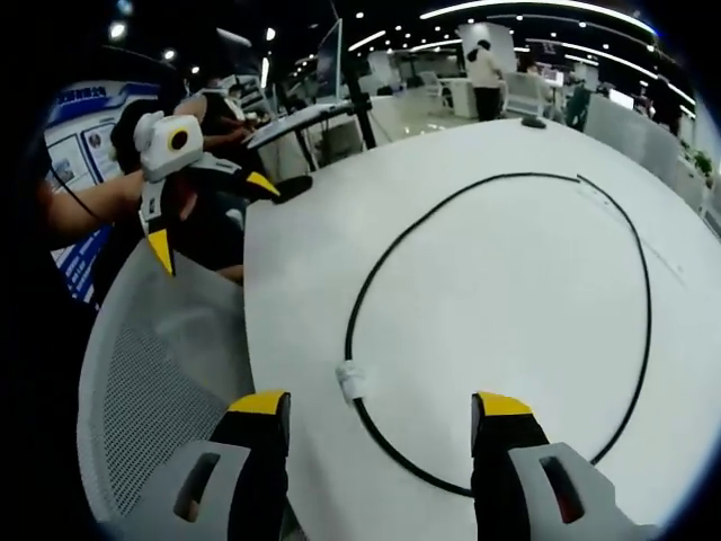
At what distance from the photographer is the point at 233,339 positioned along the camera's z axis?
0.270m

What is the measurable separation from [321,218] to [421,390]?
0.308m

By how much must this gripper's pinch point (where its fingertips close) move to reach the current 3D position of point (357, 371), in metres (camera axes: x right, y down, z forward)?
(-0.015, 0.016, 0.068)

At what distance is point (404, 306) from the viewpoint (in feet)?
0.763

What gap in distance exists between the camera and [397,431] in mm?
157

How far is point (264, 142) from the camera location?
45.0cm

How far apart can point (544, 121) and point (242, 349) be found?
1220 millimetres

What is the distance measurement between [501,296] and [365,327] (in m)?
0.139

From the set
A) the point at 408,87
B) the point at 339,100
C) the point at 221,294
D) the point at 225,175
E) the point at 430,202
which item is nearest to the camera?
the point at 225,175

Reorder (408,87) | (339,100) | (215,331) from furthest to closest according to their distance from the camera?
(408,87), (339,100), (215,331)

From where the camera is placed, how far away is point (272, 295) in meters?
0.286

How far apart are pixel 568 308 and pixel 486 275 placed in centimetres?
10.0

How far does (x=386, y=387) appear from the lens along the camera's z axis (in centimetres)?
18.3

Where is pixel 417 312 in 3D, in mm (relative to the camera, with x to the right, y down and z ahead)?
(44, 31, 224)

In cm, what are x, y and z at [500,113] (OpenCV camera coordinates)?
(187.8, -242.0, 243.6)

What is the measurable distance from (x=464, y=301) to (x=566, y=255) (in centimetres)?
15.6

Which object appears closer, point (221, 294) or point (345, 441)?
point (345, 441)

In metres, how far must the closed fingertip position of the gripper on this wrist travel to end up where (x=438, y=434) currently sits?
0.075

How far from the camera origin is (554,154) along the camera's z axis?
0.400 m

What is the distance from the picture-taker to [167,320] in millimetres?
208

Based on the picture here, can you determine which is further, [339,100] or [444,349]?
[339,100]

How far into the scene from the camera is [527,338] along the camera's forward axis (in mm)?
176

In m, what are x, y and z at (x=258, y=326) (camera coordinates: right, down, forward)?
(-0.134, 0.055, 0.258)

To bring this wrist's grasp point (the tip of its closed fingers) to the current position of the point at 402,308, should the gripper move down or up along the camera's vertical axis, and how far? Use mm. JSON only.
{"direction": "up", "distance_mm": 35}

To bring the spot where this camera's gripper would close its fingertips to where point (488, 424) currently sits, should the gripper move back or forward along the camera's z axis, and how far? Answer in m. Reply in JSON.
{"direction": "back", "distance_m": 0.055}

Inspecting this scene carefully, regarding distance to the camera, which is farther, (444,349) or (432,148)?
(432,148)

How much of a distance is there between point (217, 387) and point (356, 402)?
16.6 cm
